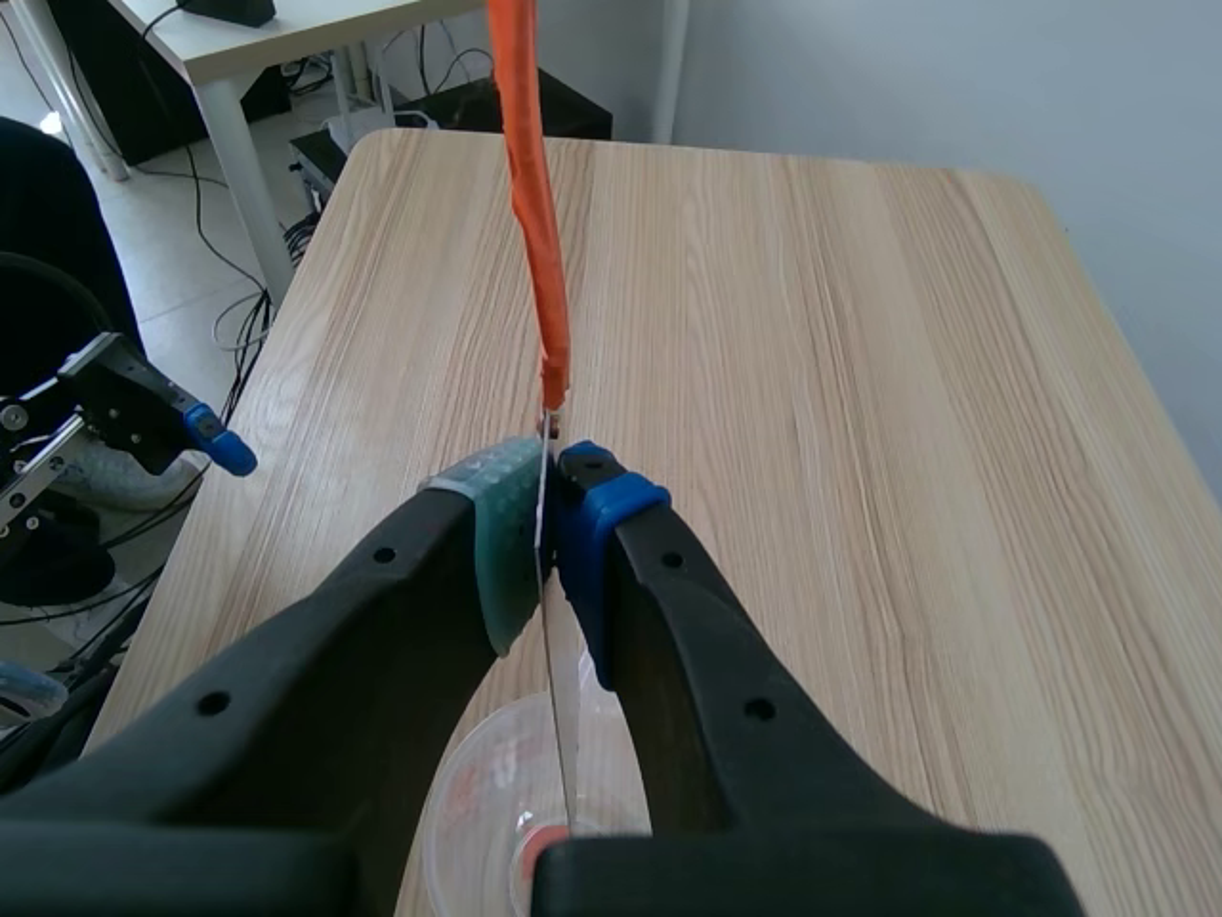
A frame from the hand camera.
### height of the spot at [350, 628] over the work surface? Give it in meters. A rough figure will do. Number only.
0.28

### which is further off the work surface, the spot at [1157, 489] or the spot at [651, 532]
spot at [651, 532]

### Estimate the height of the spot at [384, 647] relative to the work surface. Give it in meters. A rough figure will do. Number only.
0.28

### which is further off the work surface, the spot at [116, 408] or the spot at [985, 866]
spot at [985, 866]

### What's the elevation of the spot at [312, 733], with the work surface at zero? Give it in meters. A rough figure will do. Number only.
0.28

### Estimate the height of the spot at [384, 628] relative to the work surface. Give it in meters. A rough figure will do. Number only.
0.28

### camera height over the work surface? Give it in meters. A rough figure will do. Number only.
0.35

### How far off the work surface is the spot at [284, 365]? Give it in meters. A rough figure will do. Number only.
0.00

